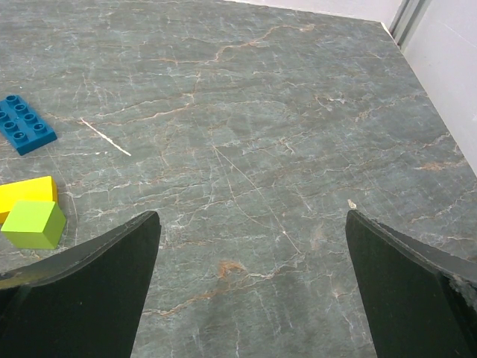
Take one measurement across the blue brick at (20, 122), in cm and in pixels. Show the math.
True span ≈ 3.3 cm
Opposite edges: (5, 136), (34, 110)
Span in pixels = √((34 − 5)² + (136 − 110)²) = 39 px
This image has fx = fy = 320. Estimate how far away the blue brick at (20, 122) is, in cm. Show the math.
Distance = focal length × true span ÷ span in pixels = 320 × 3.3 ÷ 39 = 27.1 cm
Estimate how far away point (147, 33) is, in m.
0.408
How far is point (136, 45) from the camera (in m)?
0.389
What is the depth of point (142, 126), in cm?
30.7
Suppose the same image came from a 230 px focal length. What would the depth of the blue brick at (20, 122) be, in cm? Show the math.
Distance = focal length × true span ÷ span in pixels = 230 × 3.3 ÷ 39 = 19.5 cm
